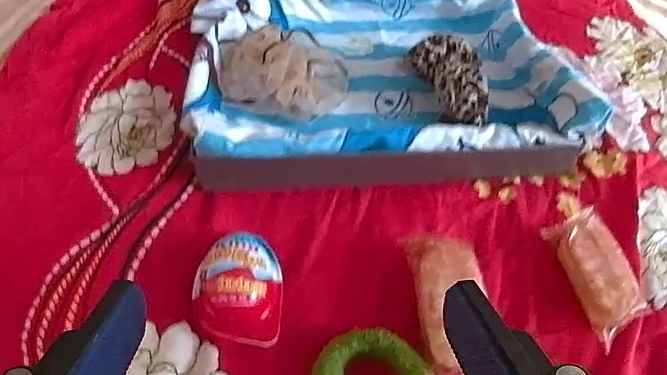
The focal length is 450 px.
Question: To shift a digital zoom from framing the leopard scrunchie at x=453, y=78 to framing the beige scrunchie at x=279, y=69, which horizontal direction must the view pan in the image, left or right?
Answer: left

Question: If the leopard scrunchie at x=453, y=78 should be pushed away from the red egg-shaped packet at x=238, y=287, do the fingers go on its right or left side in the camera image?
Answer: left

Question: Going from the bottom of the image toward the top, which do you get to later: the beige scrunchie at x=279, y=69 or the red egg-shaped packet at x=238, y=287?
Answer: the beige scrunchie

